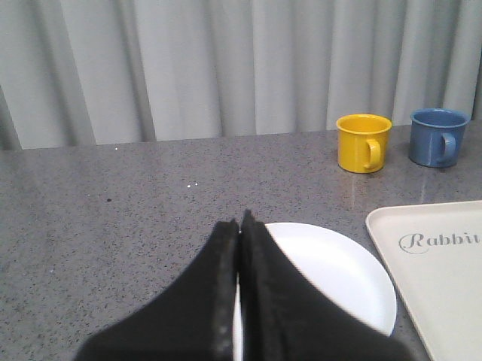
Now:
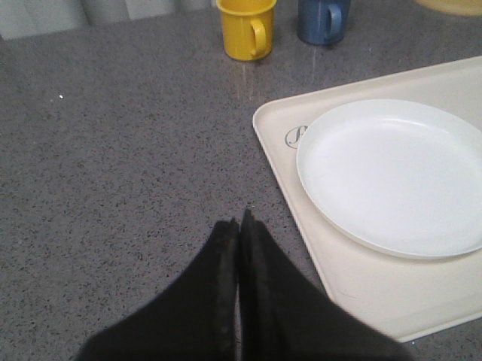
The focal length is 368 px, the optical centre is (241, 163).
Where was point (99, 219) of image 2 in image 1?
hidden
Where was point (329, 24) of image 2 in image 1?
[443, 150]
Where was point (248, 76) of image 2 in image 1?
[359, 185]
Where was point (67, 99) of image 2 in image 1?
[201, 187]
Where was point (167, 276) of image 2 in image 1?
hidden
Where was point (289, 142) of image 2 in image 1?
[403, 246]
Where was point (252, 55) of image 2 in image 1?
[365, 168]
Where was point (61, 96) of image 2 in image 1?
[196, 184]
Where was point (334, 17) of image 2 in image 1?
[448, 145]
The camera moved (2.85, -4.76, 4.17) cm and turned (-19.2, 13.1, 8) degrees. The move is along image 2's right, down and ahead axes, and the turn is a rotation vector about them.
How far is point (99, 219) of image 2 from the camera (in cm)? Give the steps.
Same point in image 1: hidden, so can't triangulate
Depth by eye ≈ 33.3 cm
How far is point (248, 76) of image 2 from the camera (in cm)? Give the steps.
Same point in image 1: (359, 185)
Lens distortion: small
Without the rotation = (359, 185) rotated by (19.2, -13.1, -8) degrees = (267, 50)
Parallax in y = 50 − 76 = -26 px
Pixels from centre = 50 − 163 = -113 px
Depth = (focal length × move down − pixels from centre × move ahead) / parallax = (368 × (-4.76) − (-113) × 4.17) / (-26) = (-1751.68 − (-471.21)) / (-26) = -1280.47 / (-26) = 49.2 cm
